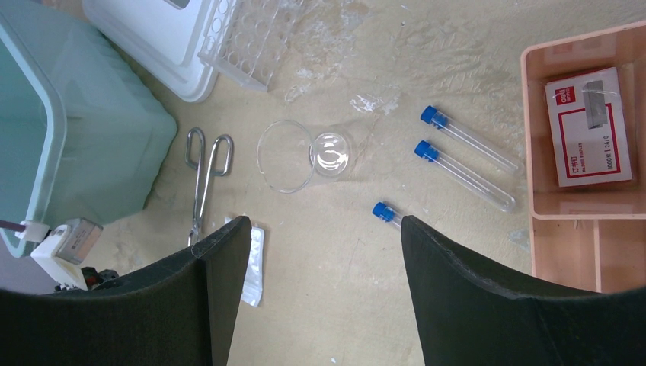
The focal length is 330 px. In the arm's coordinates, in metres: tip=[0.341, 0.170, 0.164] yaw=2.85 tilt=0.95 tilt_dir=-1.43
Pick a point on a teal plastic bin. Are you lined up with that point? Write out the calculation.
Teal plastic bin: at (88, 129)
Going straight down, the gripper lands at: (419, 195)
Offset right in the image: about -0.295 m
Offset up in the image: about 0.063 m
Image right, in the arm's axes = (cos(yaw), sin(yaw)) = (cos(2.85), sin(2.85)) = (-0.958, 0.287)
Image up, in the arm's axes = (-sin(yaw), cos(yaw)) = (-0.287, -0.958)
Move = offset right * image right + offset up * image up = -0.295 * (-0.958, 0.287) + 0.063 * (-0.287, -0.958) = (0.265, -0.145) m
Target = tip + move = (0.341, 0.170) + (0.265, -0.145) = (0.606, 0.025) m
Distance to move = sqrt(0.265^2 + (-0.145)^2) = 0.302 m
Lined up (within 0.02 m)? 0.302 >= 0.02, so no
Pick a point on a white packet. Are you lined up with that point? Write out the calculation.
White packet: at (252, 289)
Going straight down, the gripper lands at: (419, 195)
Offset right in the image: about -0.194 m
Offset up in the image: about -0.119 m
Image right, in the arm's axes = (cos(yaw), sin(yaw)) = (cos(2.85), sin(2.85)) = (-0.958, 0.287)
Image up, in the arm's axes = (-sin(yaw), cos(yaw)) = (-0.287, -0.958)
Move = offset right * image right + offset up * image up = -0.194 * (-0.958, 0.287) + (-0.119) * (-0.287, -0.958) = (0.220, 0.058) m
Target = tip + move = (0.341, 0.170) + (0.220, 0.058) = (0.561, 0.228) m
Distance to move = sqrt(0.220^2 + 0.058^2) = 0.228 m
Lined up (within 0.02 m)? 0.228 >= 0.02, so no
